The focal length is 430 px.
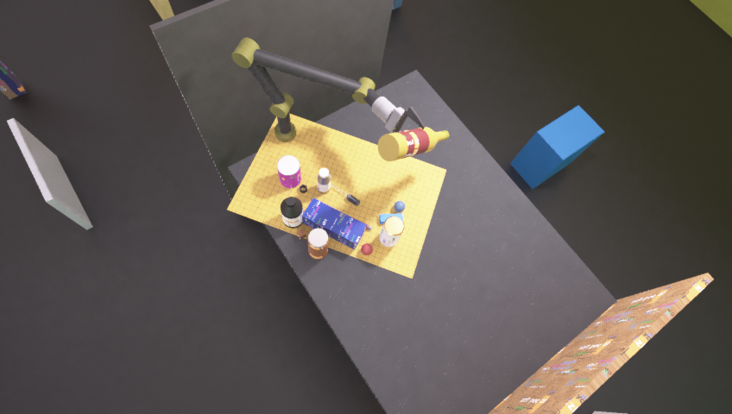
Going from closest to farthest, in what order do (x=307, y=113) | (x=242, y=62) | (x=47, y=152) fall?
(x=242, y=62)
(x=307, y=113)
(x=47, y=152)

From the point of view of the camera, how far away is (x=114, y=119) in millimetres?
2490

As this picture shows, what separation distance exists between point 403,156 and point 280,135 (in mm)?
534

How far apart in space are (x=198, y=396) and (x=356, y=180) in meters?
1.290

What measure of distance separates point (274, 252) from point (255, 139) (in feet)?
2.190

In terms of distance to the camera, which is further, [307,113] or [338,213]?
[307,113]

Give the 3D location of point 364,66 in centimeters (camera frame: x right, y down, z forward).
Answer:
(-0.6, -62.2, 192.5)

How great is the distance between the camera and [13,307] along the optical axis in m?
2.056

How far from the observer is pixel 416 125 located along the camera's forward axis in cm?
165.3

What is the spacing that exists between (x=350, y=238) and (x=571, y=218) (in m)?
1.695

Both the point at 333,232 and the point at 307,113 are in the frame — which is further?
the point at 307,113

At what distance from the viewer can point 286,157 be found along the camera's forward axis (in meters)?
1.422

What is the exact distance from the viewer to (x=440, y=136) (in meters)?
1.367

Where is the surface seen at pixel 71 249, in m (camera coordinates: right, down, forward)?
(-1.484, 0.215, 2.185)

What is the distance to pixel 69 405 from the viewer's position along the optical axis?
1.924 meters

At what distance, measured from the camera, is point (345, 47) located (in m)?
1.729

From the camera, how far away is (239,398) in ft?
6.568

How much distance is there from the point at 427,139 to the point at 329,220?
404 mm

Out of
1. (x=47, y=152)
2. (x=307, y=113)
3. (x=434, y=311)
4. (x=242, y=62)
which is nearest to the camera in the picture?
(x=242, y=62)

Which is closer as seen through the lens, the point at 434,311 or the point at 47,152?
the point at 434,311

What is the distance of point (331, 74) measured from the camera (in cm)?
133.5

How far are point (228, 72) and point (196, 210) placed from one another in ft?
3.588

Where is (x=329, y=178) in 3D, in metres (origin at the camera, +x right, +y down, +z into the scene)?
(-0.120, -0.095, 1.425)
